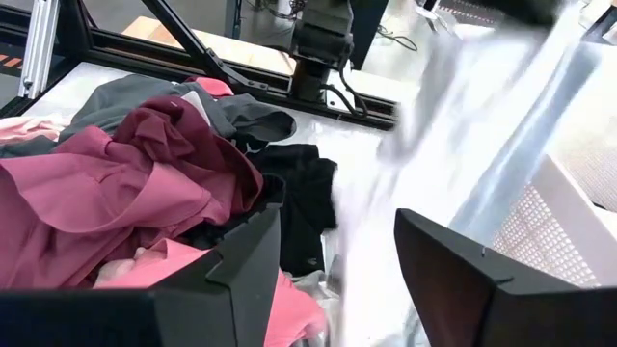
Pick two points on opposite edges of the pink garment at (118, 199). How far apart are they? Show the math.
Actual size ~ 10.8 cm
Edges: (89, 127), (137, 247)
Apparent size = sqrt((137 - 89)**2 + (247 - 127)**2) = 129 px
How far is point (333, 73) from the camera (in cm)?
51.2
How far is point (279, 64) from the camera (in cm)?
62.3
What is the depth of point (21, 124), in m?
0.305
